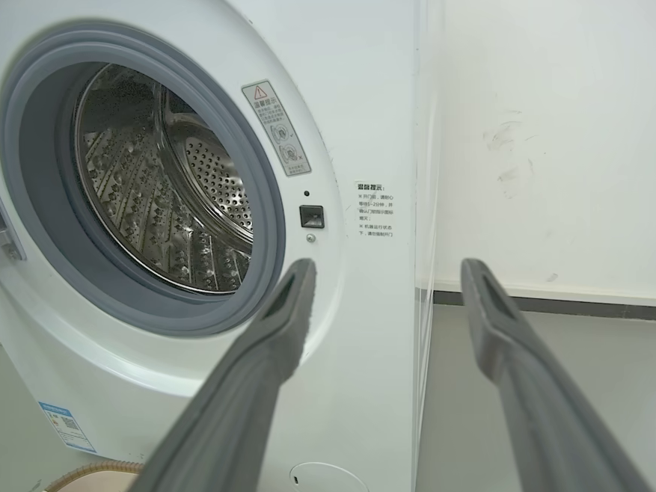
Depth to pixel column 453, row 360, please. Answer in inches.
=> 31.8
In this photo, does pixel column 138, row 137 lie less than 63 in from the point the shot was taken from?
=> yes
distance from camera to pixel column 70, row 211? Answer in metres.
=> 0.522
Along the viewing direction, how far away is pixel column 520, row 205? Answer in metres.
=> 0.821
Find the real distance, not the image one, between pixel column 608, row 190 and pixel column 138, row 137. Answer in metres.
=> 0.962
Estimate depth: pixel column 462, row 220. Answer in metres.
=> 0.886
